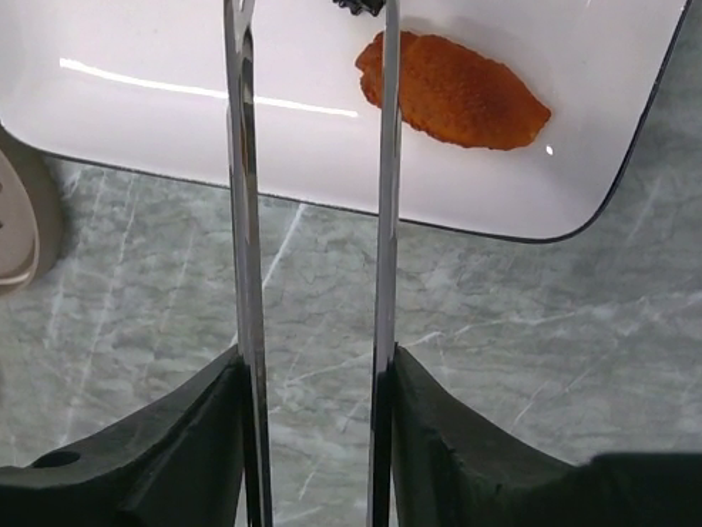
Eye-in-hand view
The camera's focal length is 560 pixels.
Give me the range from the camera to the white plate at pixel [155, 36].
0.222 m

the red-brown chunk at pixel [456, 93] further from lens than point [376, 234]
no

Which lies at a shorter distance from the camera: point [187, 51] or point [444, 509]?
point [444, 509]

